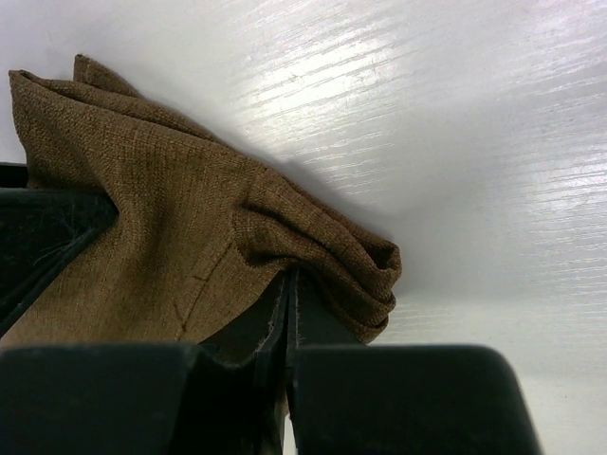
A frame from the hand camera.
Query: Work out how far the point at (184, 14) is from the point at (541, 120).
a) 2.4 inches
b) 4.6 inches
Result: b) 4.6 inches
Query: Camera-to-point at (541, 120) range?
a) 1.6 inches
b) 4.1 inches
c) 6.5 inches
d) 2.6 inches
Result: b) 4.1 inches
Query: Is the point at (184, 14) more in the foreground than the point at (191, 213)?
a) Yes
b) No
Result: a) Yes
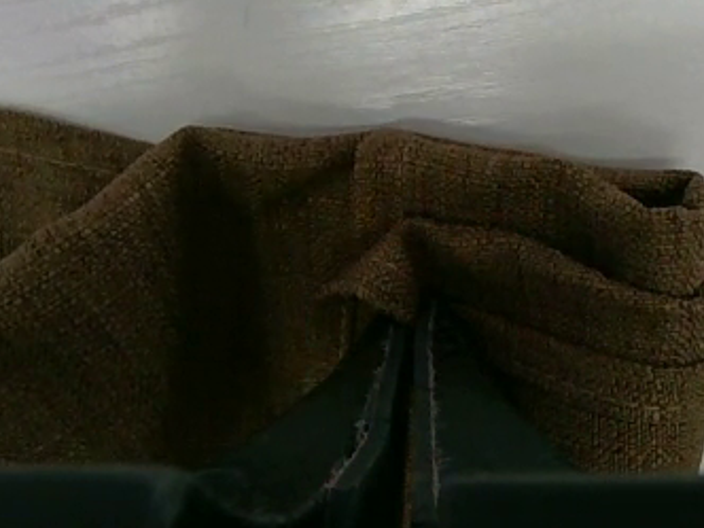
Query: Work out how far the point at (505, 43) is from the point at (620, 374).
a) 4.7 inches
b) 2.2 inches
c) 9.9 inches
d) 1.0 inches
Result: b) 2.2 inches
Query: Camera-to-point at (141, 456) range?
a) 6.0 inches
b) 3.8 inches
Result: a) 6.0 inches
Query: Is the point at (461, 440) more in the foreground than the point at (287, 43)?
a) Yes
b) No
Result: a) Yes
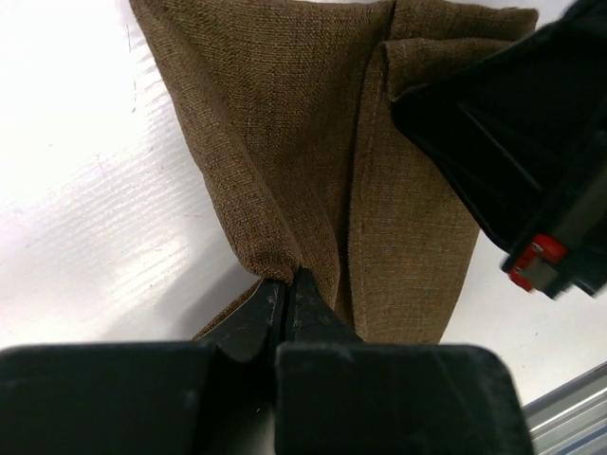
Query: Work out how far the point at (96, 376) is from the point at (160, 225).
a) 9.0 inches
b) 5.9 inches
Result: b) 5.9 inches
Query: Camera-to-point at (96, 376) range?
a) 4.9 inches
b) 2.5 inches
c) 1.3 inches
Result: c) 1.3 inches
Query: Is the point at (414, 43) more in the foreground than the point at (160, 225)?
a) No
b) Yes
Result: b) Yes
